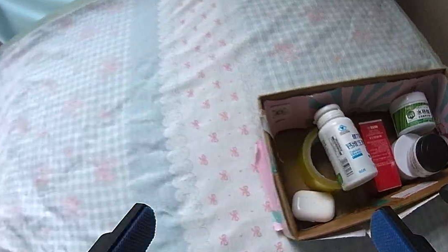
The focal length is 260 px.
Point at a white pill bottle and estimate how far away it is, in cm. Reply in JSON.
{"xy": [342, 148], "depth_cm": 31.7}
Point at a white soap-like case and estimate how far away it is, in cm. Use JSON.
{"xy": [313, 206], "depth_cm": 33.1}
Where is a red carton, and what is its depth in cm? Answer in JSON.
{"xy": [380, 150], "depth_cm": 36.1}
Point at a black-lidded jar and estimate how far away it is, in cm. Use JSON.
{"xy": [428, 153], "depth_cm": 30.7}
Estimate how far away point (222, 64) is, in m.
0.475
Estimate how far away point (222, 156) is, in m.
0.412
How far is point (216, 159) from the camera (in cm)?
41.0
